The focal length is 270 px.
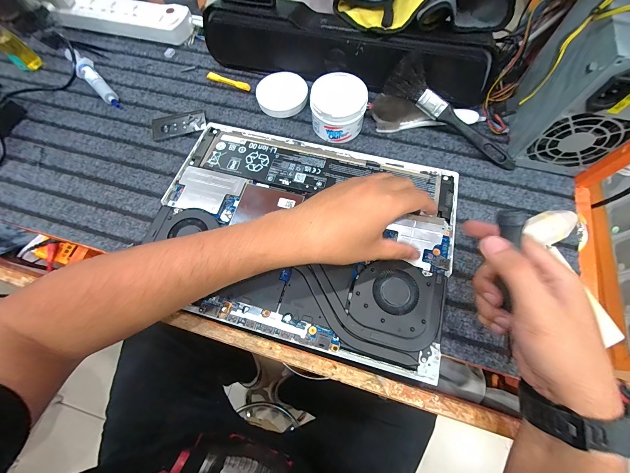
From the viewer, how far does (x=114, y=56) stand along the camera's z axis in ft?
1.563

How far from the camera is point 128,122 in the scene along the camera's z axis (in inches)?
16.52

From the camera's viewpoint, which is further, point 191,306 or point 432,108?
point 432,108

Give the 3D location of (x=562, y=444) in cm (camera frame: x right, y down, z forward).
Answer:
(17.7, 14.9, 19.0)

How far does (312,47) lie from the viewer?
379 mm

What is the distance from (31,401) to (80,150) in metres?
0.354

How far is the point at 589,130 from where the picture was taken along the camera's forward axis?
0.964ft

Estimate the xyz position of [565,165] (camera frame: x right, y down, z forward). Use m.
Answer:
(0.322, -0.091, 0.343)

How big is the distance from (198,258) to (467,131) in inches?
14.49

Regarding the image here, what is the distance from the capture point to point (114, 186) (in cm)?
37.5

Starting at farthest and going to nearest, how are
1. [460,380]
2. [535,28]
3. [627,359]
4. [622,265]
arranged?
[622,265] → [627,359] → [535,28] → [460,380]

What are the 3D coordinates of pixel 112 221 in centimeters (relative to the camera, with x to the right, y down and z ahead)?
(-27.0, -2.0, 35.6)

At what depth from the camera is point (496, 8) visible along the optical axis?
344 mm

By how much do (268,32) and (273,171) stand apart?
23.0cm

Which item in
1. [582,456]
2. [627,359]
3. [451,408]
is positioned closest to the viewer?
[582,456]

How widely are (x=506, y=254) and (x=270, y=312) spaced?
223 millimetres

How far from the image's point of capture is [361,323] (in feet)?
0.904

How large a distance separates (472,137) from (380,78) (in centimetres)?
15.3

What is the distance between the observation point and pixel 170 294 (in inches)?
8.73

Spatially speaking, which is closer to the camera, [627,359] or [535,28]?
[535,28]

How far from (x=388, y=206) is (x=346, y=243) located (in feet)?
0.154

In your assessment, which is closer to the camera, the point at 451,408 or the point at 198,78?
the point at 451,408

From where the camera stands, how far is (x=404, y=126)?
0.392 m
